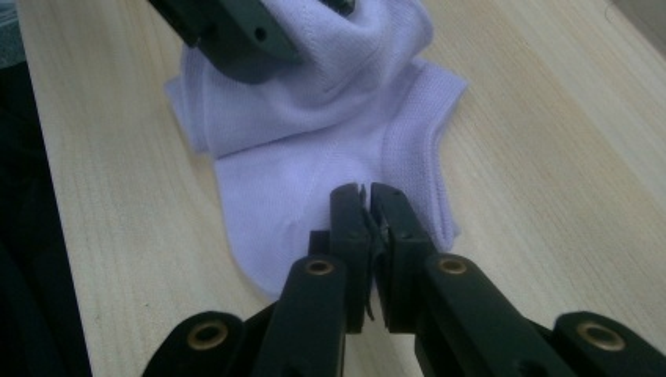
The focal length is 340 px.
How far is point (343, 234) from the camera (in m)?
0.071
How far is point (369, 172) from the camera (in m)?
0.107
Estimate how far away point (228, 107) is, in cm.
10.5
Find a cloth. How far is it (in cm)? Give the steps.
Position in the image: (322, 129)
Edges: (214, 163), (459, 97)
Apparent size = √((459 − 214)² + (163 − 97)²) = 254 px
True size ≈ 8.4 cm
Depth = focal length × true size / apparent size = 340 × 8.4 / 254 = 11.2 cm
